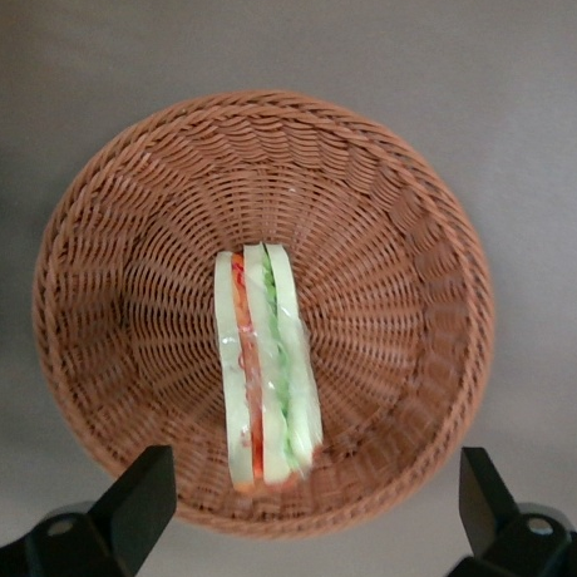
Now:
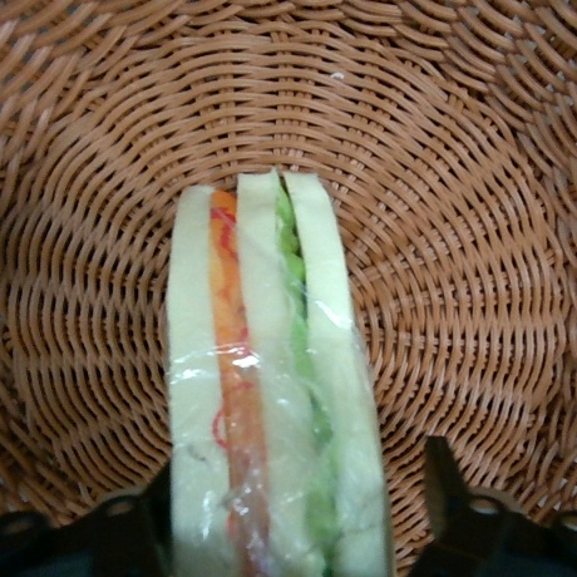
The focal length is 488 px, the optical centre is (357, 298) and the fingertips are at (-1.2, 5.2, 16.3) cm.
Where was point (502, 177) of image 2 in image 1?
[381, 236]
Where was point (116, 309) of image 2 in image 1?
[185, 313]
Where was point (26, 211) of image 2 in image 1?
[137, 263]
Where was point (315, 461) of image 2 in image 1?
[279, 375]
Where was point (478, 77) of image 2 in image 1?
[363, 188]
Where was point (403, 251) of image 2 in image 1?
[329, 279]
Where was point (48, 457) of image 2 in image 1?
[151, 392]
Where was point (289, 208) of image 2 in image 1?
[268, 263]
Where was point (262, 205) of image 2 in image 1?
[256, 261]
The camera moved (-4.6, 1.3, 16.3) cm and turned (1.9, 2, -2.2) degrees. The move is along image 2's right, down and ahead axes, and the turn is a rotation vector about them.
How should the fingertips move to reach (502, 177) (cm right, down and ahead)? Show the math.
In image 1: (381, 236)
Lens distortion: small
Corrected for the turn = (381, 236) rotated by (-1.9, -2, 2.2) degrees = (366, 253)
Shift in x = 366 − 502 = -136 px
Pixels from centre = 366 − 357 = 9 px
Depth = (focal length × move right − pixels from centre × move ahead) ÷ shift = (488 × (-4.6) − 9 × 16.3) ÷ (-136) = (-2244.8 − 146.7) ÷ (-136) = -2391.5 ÷ (-136) = 17.6 cm
Right of the camera = (x − centre x) × depth ÷ focal length = (502 − 357) × 17.6 ÷ 488 = 5.2 cm
Down from the camera = (y − centre y) × depth ÷ focal length = (177 − 298) × 17.6 ÷ 488 = -4.4 cm
Offset = (right, down, depth) − fingertips = (5.2, -4.4, 17.6) − (-1.2, 5.2, 16.3) = (6.4, -9.6, 1.3) cm
Would closing now pinch that exact spot? no
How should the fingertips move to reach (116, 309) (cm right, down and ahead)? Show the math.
In image 1: (185, 313)
Lens distortion: small
Corrected for the turn = (185, 313) rotated by (-1.9, -2, 2.2) degrees = (165, 322)
Shift in x = 165 − 116 = 49 px
Pixels from centre = 165 − 357 = -192 px
Depth = (focal length × move right − pixels from centre × move ahead) ÷ shift = (488 × (-4.6) − (-192) × 16.3) ÷ 49 = (-2244.8 − (-3129.6)) ÷ 49 = 884.8 ÷ 49 = 18.1 cm
Right of the camera = (x − centre x) × depth ÷ focal length = (116 − 357) × 18.1 ÷ 488 = -8.9 cm
Down from the camera = (y − centre y) × depth ÷ focal length = (309 − 298) × 18.1 ÷ 488 = 0.4 cm
Offset = (right, down, depth) − fingertips = (-8.9, 0.4, 18.1) − (-1.2, 5.2, 16.3) = (-7.7, -4.8, 1.8) cm
Would closing now pinch that exact spot? no
